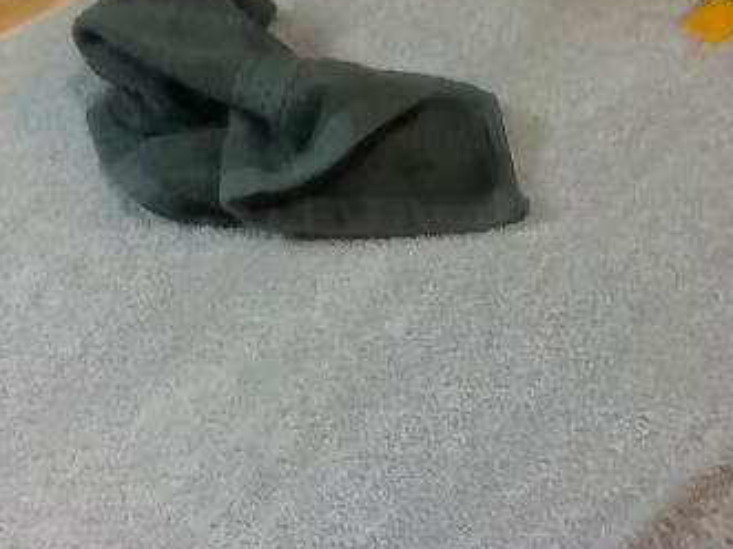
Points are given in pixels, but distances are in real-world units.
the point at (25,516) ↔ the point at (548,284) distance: 214 mm
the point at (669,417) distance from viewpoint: 481 mm
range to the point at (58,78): 599 mm
